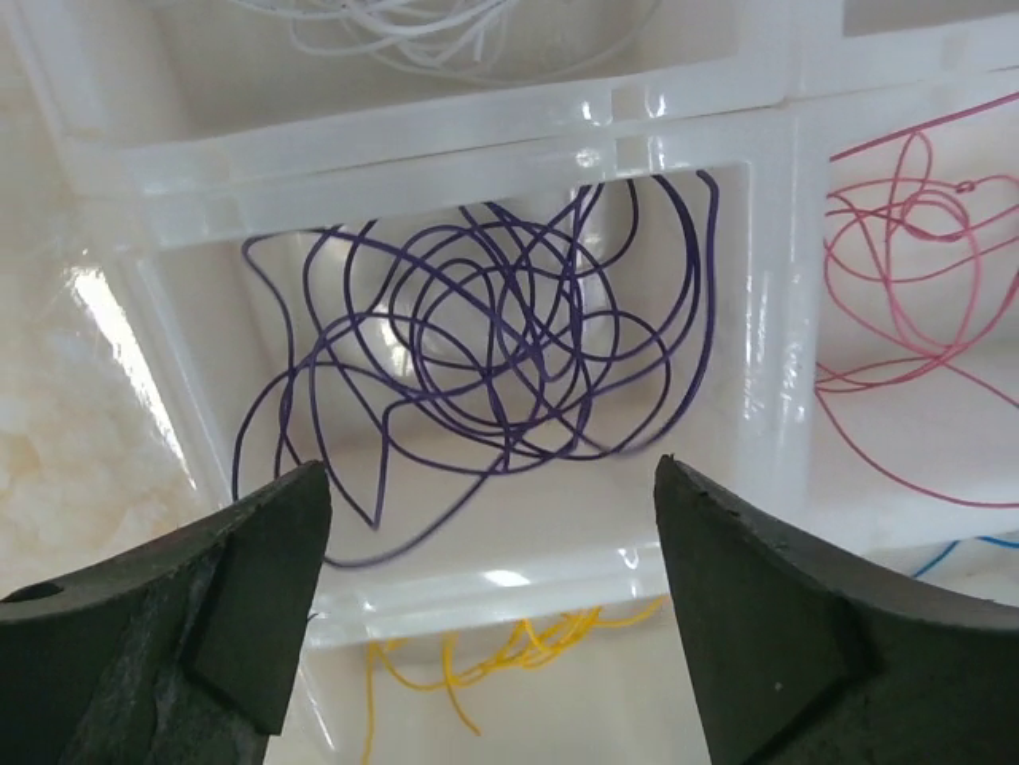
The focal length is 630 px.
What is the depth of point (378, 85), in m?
0.19
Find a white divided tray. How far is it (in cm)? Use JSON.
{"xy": [171, 96], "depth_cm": 18.6}
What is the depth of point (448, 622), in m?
0.18
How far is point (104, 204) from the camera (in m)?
0.16
